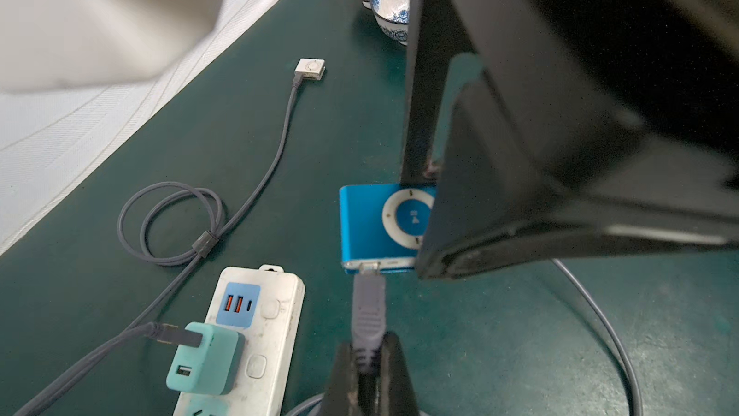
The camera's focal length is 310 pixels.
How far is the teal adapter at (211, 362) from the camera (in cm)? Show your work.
Actual size: about 4.6 cm
Edge pixels: (176, 351), (236, 370)
Size in pixels = sqrt((236 - 176)^2 + (370 - 351)^2) = 63 px
Depth = focal length * actual size / size in pixels = 310 * 4.6 / 63 = 22.6 cm
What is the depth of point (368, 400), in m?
0.083
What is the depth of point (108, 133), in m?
0.451
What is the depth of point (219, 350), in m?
0.224
